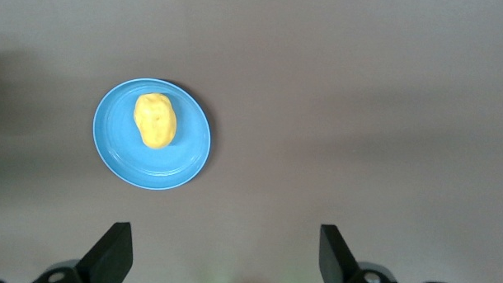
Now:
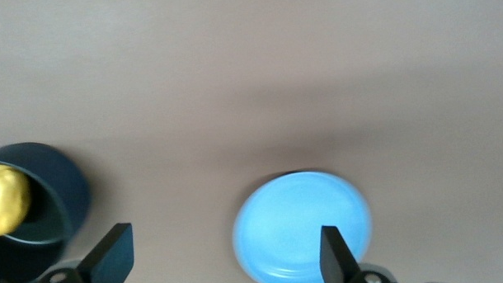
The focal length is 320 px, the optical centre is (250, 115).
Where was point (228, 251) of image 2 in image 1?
[94, 148]
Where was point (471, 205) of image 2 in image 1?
[316, 133]
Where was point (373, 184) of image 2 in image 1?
[220, 102]
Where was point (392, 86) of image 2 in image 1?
[235, 10]
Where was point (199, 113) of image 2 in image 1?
[62, 21]
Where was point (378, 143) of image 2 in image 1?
[223, 64]
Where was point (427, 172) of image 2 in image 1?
[272, 96]
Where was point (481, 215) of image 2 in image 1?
[326, 145]
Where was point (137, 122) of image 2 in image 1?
[10, 25]
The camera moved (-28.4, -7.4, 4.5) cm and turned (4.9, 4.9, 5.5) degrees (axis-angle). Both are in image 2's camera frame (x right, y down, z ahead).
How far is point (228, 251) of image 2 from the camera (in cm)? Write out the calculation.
Same point in image 1: (94, 148)
Lens distortion: small
With the camera's turn undone = (94, 148) rotated by (-4.9, -4.9, -5.5) degrees = (61, 195)
Disparity in x = 61 - 228 = -167 px
Pixels from centre = 61 - 250 = -189 px
Depth = (focal length * move right - pixels from centre * move ahead) / disparity = (320 * (-28.4) - (-189) * 4.5) / (-167) = (-9088 - (-850.5)) / (-167) = -8237.5 / (-167) = 49.3 cm
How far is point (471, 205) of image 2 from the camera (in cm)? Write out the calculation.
Same point in image 1: (316, 133)
Lens distortion: small
With the camera's turn undone = (316, 133) rotated by (-4.9, -4.9, -5.5) degrees = (291, 155)
Disparity in x = 291 - 471 = -180 px
Pixels from centre = 291 - 250 = 41 px
Depth = (focal length * move right - pixels from centre * move ahead) / disparity = (320 * (-28.4) - 41 * 4.5) / (-180) = (-9088 - 184.5) / (-180) = -9272.5 / (-180) = 51.5 cm
